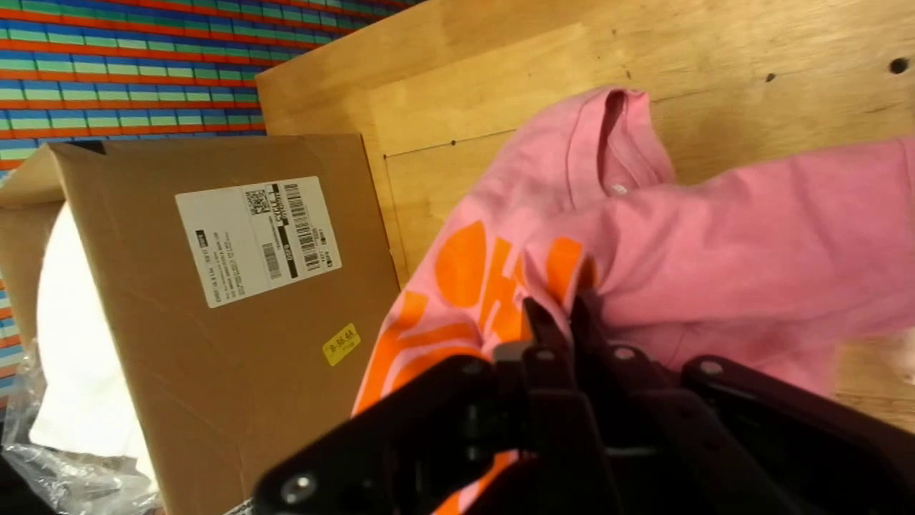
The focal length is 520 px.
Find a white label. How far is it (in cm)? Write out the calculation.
Pixel: (259, 242)
Edges: (246, 185), (277, 288)
Size in the image = √((277 - 246)² + (288 - 185)²) = 108 px
Real size ≈ 10.2 cm
Distance = focal length · real size / size in the image = 520 · 10.2 / 108 = 49.1 cm
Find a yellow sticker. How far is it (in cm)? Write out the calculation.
Pixel: (341, 345)
Edges: (326, 357), (357, 331)
Size in the image = √((357 - 326)² + (357 - 331)²) = 40 px
Real size ≈ 4.5 cm
Distance = focal length · real size / size in the image = 520 · 4.5 / 40 = 58.5 cm
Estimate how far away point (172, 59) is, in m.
0.90
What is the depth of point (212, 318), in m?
0.45
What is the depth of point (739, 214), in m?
0.17
